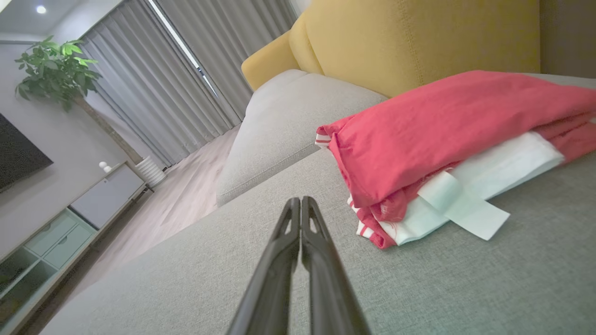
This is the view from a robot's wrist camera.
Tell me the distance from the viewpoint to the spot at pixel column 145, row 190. 3.099 metres.
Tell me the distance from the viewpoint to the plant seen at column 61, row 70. 2.360 metres.
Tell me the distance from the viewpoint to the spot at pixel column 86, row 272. 1.808 metres.
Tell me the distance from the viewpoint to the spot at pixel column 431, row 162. 0.171 metres.
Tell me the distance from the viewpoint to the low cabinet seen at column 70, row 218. 1.851 metres.
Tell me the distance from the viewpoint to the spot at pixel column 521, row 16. 0.428 metres.
